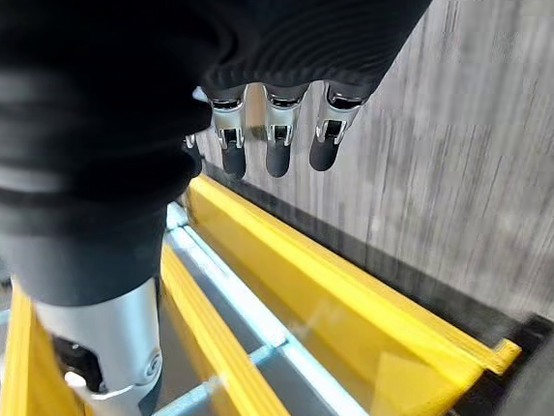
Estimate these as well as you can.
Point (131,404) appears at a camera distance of 7.1 cm.
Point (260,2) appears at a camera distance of 5.6 cm.
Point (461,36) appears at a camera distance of 51.6 cm.
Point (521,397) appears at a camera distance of 57.9 cm.
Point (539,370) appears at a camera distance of 54.3 cm.
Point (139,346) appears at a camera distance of 6.7 cm.
